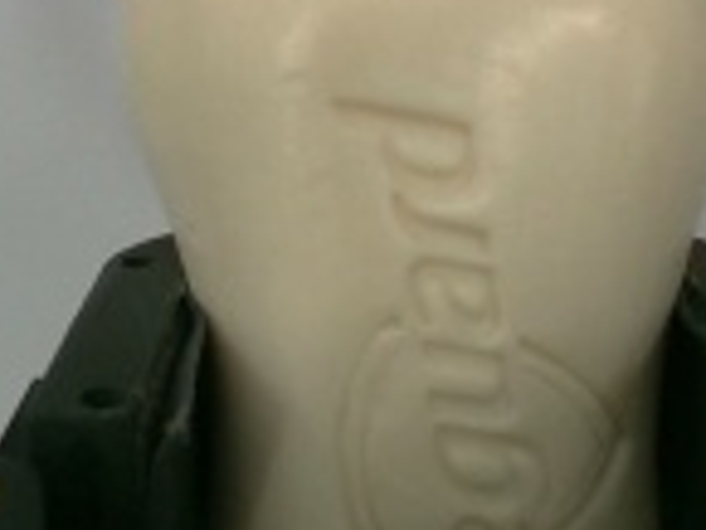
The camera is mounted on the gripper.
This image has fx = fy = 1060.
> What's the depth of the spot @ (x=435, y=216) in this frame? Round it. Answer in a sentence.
The z-distance from the camera to the spot @ (x=435, y=216) is 3 inches.
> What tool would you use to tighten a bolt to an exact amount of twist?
A torque wrench
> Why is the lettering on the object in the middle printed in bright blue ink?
It isn't in blue ink; the letters are molded into the surface in the same cream color.
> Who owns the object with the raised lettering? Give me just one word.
Unknown
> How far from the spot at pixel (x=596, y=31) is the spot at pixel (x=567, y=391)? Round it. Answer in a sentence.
A straight line from the spot at pixel (x=567, y=391) to the spot at pixel (x=596, y=31) would be 1 inch long.
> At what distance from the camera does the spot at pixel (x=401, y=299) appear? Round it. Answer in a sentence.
In this image, the depth of the spot at pixel (x=401, y=299) is roughly 3 inches.
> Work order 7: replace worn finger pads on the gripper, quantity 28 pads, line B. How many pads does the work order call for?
The work order calls for 28 pads.
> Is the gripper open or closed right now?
Partly open, around an object
